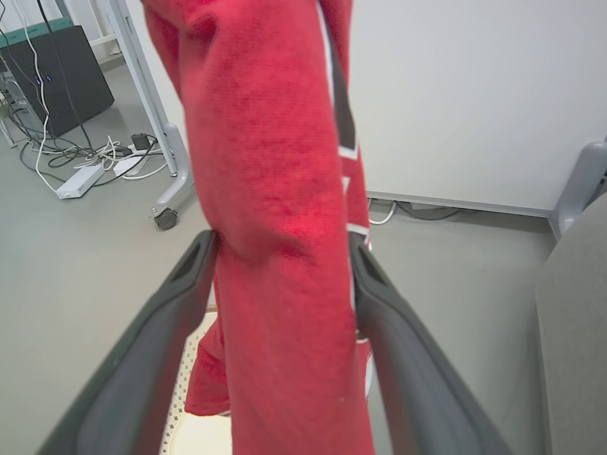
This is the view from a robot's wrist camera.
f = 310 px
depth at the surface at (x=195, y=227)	86.0 cm
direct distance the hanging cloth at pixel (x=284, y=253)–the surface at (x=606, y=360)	36.7 cm
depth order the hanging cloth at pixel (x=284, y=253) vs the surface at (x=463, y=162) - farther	the surface at (x=463, y=162)
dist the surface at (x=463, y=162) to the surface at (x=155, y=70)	76.4 cm
